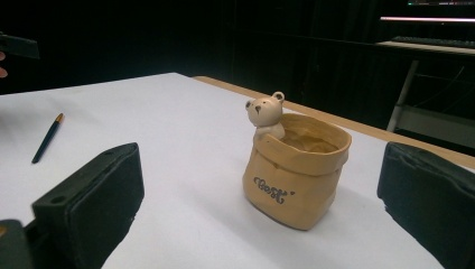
**Test: the tan bag-shaped pot width greater than 200 mm?**
no

**Is it the pen or the tan bag-shaped pot that's farther from the camera?**
the pen

**What's the 3D distance the pen seen at x=55, y=126 to the tan bag-shaped pot seen at x=290, y=176?**
about 340 mm

